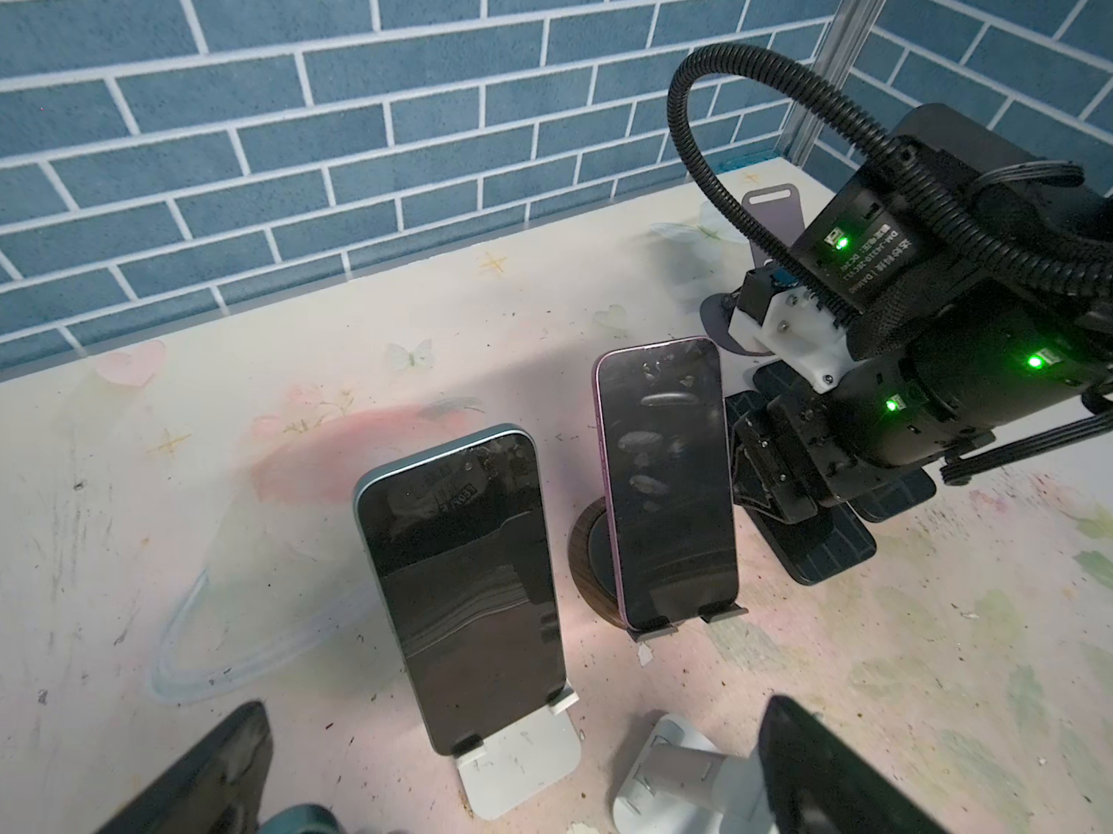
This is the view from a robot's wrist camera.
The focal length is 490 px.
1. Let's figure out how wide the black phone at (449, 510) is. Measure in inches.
2.7 inches
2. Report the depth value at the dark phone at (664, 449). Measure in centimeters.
26.1 centimeters
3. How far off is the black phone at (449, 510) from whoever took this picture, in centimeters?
18.4 centimeters
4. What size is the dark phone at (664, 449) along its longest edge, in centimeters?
14.4 centimeters
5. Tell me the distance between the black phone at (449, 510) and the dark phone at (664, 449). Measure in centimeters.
13.1 centimeters
